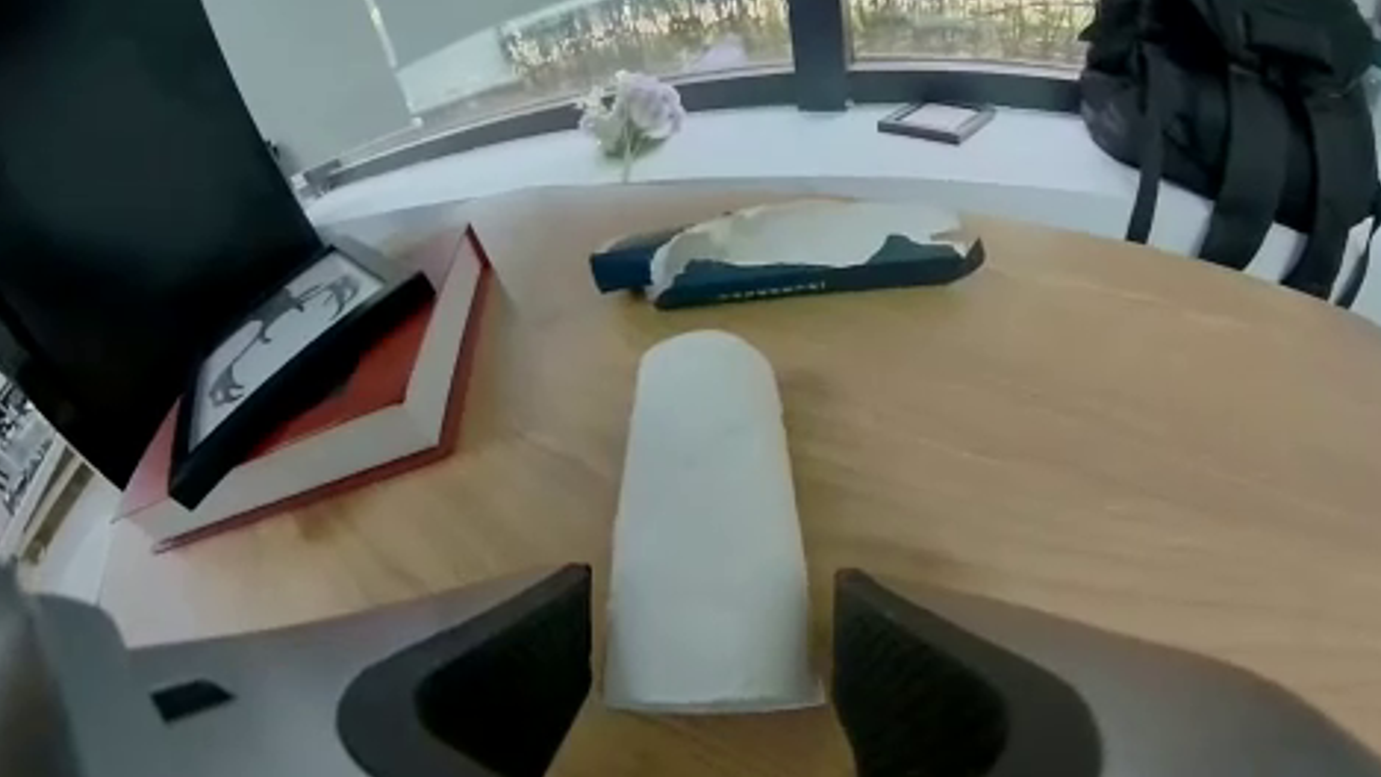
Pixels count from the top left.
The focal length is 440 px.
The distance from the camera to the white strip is 9.7 centimetres.
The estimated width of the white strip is 4.2 centimetres.
